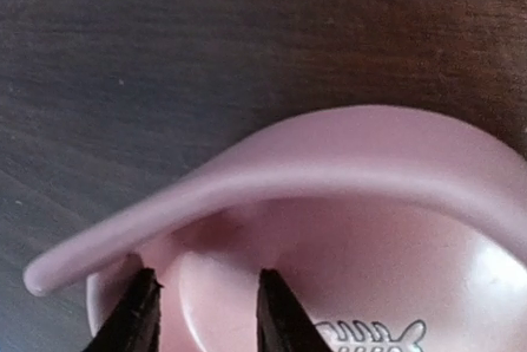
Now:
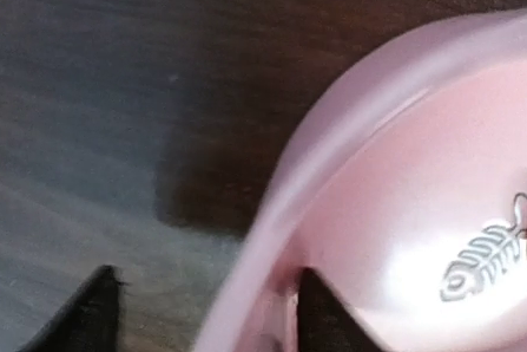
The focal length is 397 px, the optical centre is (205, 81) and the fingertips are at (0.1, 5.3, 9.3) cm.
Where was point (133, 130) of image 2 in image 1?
[101, 130]
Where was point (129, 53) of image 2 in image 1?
[88, 64]
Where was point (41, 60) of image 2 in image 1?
[35, 78]
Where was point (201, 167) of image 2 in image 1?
[151, 158]
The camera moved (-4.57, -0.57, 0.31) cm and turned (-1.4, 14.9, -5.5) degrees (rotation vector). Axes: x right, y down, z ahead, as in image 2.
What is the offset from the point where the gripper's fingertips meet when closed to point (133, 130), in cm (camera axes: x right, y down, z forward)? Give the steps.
In image 1: (101, 130)
Lens distortion: small
With the camera's turn undone = (101, 130) rotated by (1.4, -14.9, 5.5) degrees = (-24, 108)
Shift in x = -24 - 133 = -157 px
Pixels from centre = -24 - 205 = -229 px
Depth = (focal length * move right - pixels from centre * move ahead) / shift = (397 * (-4.57) - (-229) * 0.31) / (-157) = (-1814.29 - (-70.99)) / (-157) = -1743.3 / (-157) = 11.1 cm
Right of the camera = (x - centre x) * depth / focal length = (133 - 205) * 11.1 / 397 = -2.0 cm
Down from the camera = (y - centre y) * depth / focal length = (130 - 81) * 11.1 / 397 = 1.4 cm
From the fingertips = (right, down, depth) - fingertips = (-2.0, 1.4, 11.1) - (0.1, 5.3, 9.3) = (-2.1, -3.9, 1.8) cm
Between the fingers? no
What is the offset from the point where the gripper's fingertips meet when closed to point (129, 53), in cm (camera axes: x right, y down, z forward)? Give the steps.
In image 1: (88, 64)
Lens distortion: small
With the camera's turn undone = (88, 64) rotated by (1.4, -14.9, 5.5) degrees = (-34, 34)
Shift in x = -34 - 129 = -163 px
Pixels from centre = -34 - 205 = -239 px
Depth = (focal length * move right - pixels from centre * move ahead) / shift = (397 * (-4.57) - (-239) * 0.31) / (-163) = (-1814.29 - (-74.09)) / (-163) = -1740.2 / (-163) = 10.7 cm
Right of the camera = (x - centre x) * depth / focal length = (129 - 205) * 10.7 / 397 = -2.0 cm
Down from the camera = (y - centre y) * depth / focal length = (53 - 81) * 10.7 / 397 = -0.8 cm
From the fingertips = (right, down, depth) - fingertips = (-2.0, -0.8, 10.7) - (0.1, 5.3, 9.3) = (-2.1, -6.1, 1.4) cm
Between the fingers? no
